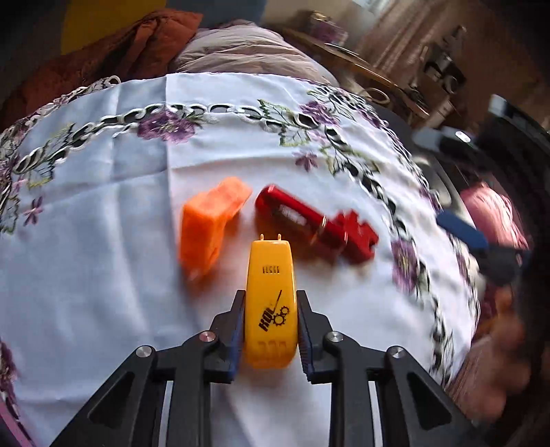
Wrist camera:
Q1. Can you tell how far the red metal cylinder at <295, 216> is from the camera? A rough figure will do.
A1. 0.14 m

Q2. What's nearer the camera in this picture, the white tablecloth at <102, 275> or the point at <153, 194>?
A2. The white tablecloth at <102, 275>

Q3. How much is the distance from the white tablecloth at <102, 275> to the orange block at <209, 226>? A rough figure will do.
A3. 0.08 m

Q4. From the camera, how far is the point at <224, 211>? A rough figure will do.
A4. 0.11 m

